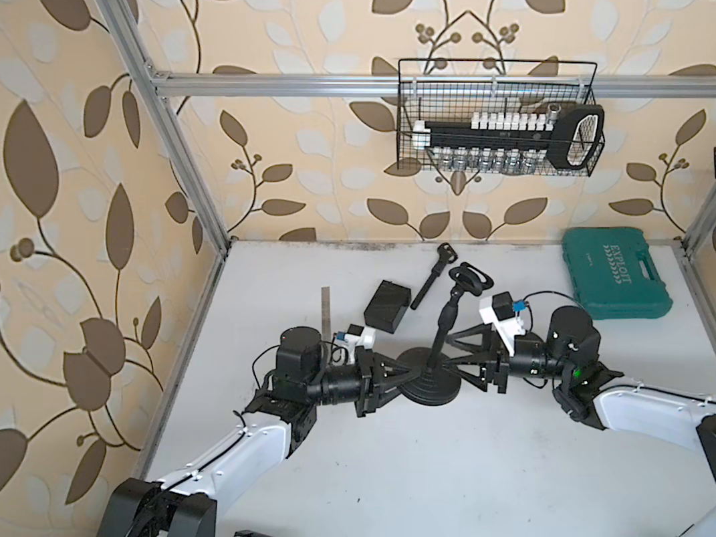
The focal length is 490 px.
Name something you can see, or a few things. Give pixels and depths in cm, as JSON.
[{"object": "socket set rack", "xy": [571, 137], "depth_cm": 85.1}, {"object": "green tool case", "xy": [614, 268], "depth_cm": 110.7}, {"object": "small black box", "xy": [385, 312], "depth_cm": 104.8}]
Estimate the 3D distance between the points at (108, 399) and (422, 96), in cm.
78.1
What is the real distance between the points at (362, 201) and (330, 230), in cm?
13.3
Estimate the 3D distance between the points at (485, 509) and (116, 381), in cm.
68.0
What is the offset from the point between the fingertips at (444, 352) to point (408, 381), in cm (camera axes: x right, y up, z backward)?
-5.6, -4.4, 1.5
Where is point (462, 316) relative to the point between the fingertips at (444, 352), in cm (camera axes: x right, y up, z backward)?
2.4, 5.9, 6.3
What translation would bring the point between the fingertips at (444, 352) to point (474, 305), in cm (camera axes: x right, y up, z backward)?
4.1, 7.5, 6.5
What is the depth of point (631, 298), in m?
1.080
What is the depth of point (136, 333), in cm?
92.6
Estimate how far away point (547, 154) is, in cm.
88.0
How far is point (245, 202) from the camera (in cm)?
117.9
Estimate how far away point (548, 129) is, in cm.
83.7
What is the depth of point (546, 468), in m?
0.888
